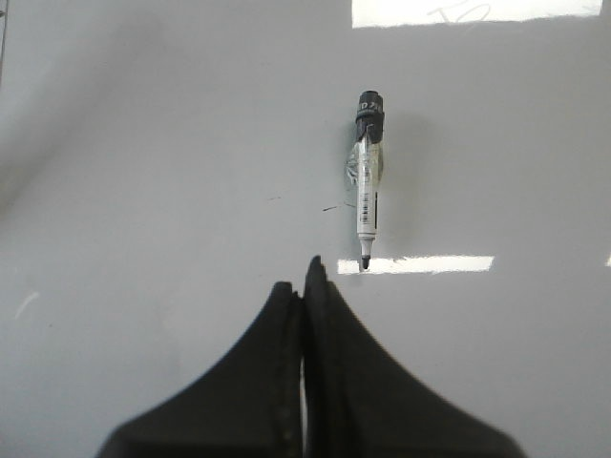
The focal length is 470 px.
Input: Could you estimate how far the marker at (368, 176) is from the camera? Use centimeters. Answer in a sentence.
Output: The marker at (368, 176) appears at a camera distance of 35.3 cm.
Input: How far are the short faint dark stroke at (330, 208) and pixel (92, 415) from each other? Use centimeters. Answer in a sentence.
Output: A straight line from the short faint dark stroke at (330, 208) to pixel (92, 415) would be 23.4 cm long.
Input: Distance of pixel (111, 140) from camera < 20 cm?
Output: No
